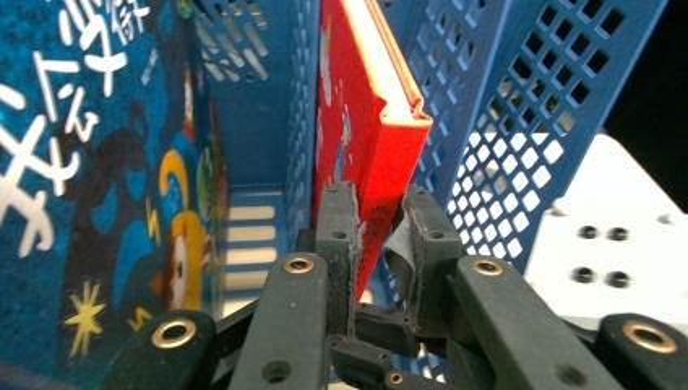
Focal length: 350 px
what is distance of the blue picture book at <90, 163> to the camera
Answer in centimetres.
The blue picture book at <90, 163> is at a depth of 9.6 cm.
Does the surface at <408, 23> appear closer to the camera than the surface at <25, 335> in this picture? (Y/N)
N
The surface at <315, 288> is it farther from camera than the surface at <223, 296>? (Y/N)
N
Give me the depth of the surface at <484, 26>. Answer in centimetres.
From where the picture was taken, the surface at <484, 26> is about 16.3 cm away.
How much distance separates the camera from the surface at <380, 150>? Answer in centimetres.
In camera coordinates, the surface at <380, 150> has a depth of 9.0 cm.
Determine the distance from the blue picture book at <90, 163> to the surface at <43, 371>. Answer in centimetres.
The real-world distance between the blue picture book at <90, 163> and the surface at <43, 371> is approximately 5.1 cm.
